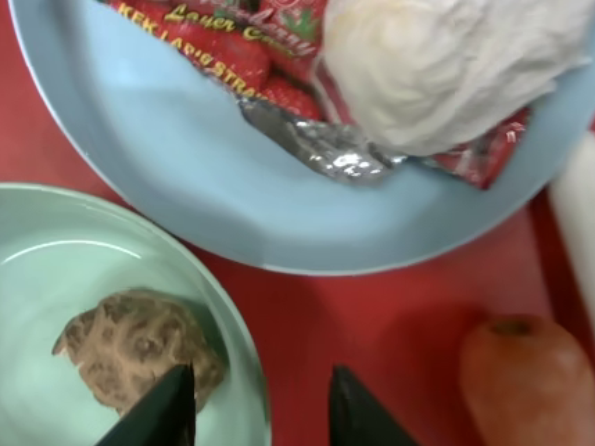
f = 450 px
What is the depth value of the spot at (384, 121)?
A: 25.3 cm
B: 12.5 cm
B
Depth check: which is nearer the camera, the spot at (438, 277) or the spot at (50, 340)?
A: the spot at (50, 340)
B: the spot at (438, 277)
A
Distance of the spot at (451, 31) from the lens?
A: 7.3 cm
B: 12.0 cm
B
Range to the spot at (222, 9)?
A: 12.4 cm
B: 7.2 cm
A
